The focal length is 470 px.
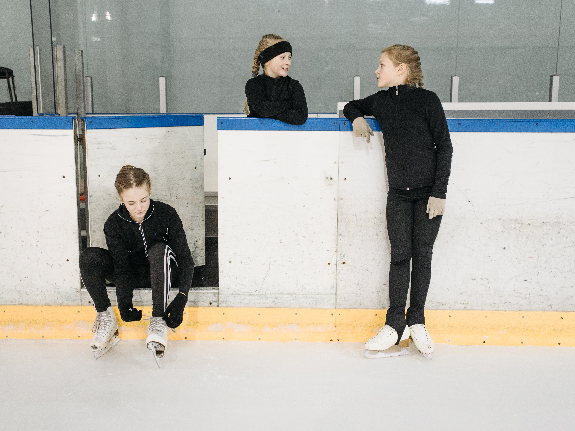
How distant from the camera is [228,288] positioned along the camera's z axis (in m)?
2.10

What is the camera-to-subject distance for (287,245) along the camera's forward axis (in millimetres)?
2069

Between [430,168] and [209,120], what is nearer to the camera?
[430,168]

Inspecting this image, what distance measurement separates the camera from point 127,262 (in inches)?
76.7

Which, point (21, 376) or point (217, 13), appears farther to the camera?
point (217, 13)

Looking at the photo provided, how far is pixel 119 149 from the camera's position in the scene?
7.04 feet

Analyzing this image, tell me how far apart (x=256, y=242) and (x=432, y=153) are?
0.82 metres

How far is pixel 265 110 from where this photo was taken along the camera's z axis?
6.31 feet

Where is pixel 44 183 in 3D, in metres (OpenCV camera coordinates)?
(-1.05, -0.14, 2.02)

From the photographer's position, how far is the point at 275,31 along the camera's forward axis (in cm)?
599

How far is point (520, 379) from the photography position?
1.75m

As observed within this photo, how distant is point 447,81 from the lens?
5953mm

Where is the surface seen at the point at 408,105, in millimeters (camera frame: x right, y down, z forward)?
(462, -420, 1818)

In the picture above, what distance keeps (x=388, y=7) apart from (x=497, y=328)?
4.89 m

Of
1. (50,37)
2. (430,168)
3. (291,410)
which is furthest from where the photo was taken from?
(50,37)

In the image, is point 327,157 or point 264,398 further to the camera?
point 327,157

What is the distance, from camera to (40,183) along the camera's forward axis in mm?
2017

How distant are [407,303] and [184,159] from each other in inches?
51.4

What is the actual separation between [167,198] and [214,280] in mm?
477

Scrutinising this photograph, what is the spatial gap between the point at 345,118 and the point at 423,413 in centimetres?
114

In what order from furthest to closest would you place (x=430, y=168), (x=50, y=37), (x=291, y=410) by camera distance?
(x=50, y=37) > (x=430, y=168) > (x=291, y=410)

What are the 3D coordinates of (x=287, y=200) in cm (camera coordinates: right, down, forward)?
(0, -7, 204)

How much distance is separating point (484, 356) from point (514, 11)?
5365 mm
